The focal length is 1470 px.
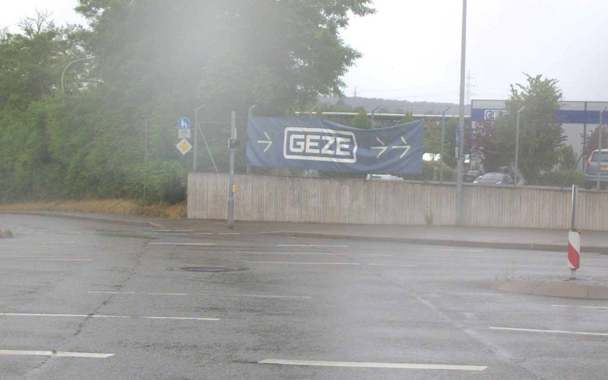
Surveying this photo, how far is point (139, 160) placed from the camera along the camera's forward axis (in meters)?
62.8

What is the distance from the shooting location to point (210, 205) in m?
46.8

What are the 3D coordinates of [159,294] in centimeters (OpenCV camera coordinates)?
(-182, 131, 1862)

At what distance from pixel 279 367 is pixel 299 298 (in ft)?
22.7

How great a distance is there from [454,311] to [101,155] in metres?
54.9

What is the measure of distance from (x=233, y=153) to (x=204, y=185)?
2.17 metres

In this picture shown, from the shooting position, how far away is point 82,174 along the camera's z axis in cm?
7134

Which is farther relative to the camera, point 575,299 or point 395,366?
point 575,299

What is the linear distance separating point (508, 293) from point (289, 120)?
84.8 feet

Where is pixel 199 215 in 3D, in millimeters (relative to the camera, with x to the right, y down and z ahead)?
(-3337, 800, 47252)

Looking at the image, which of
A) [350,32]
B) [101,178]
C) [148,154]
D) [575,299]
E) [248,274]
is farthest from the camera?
[101,178]

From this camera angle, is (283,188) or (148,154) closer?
(283,188)

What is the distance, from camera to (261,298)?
18284 mm

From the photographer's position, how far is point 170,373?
1122 centimetres

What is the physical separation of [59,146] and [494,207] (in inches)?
1762

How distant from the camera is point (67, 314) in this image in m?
16.0

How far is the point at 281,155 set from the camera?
4474 centimetres

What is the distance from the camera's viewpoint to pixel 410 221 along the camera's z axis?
4103cm

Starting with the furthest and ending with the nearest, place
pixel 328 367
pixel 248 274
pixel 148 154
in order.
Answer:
1. pixel 148 154
2. pixel 248 274
3. pixel 328 367

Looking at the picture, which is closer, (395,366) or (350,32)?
(395,366)

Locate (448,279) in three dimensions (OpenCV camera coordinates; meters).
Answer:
(2.13, 1.30, 21.63)

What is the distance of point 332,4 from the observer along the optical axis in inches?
1899

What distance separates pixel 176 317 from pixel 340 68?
34.7 meters
